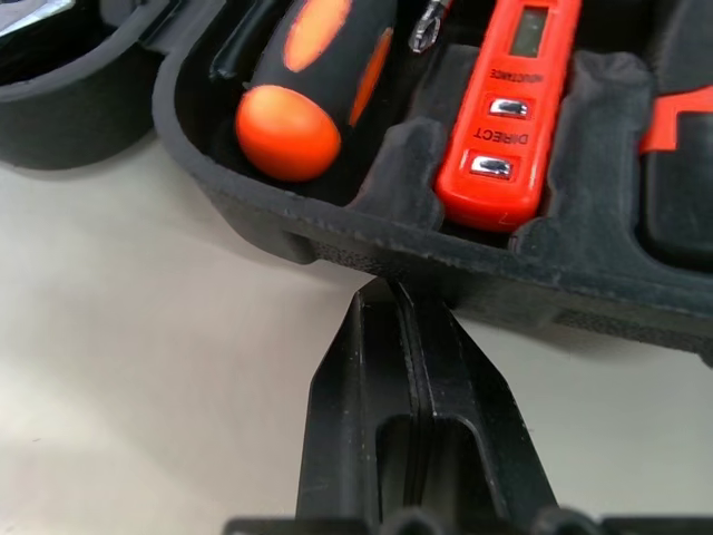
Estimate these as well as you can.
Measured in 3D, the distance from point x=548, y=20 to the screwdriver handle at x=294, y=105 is 6.0 centimetres.
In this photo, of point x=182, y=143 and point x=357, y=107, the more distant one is point x=357, y=107.
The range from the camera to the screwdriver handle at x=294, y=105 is 9.1 centimetres.
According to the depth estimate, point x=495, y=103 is 8.9 centimetres from the camera.
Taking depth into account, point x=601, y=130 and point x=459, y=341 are 5.2 centimetres apart.
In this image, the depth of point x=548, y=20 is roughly 9.7 centimetres.
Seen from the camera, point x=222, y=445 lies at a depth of 9.4 centimetres.
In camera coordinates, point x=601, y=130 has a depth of 8.5 centimetres.
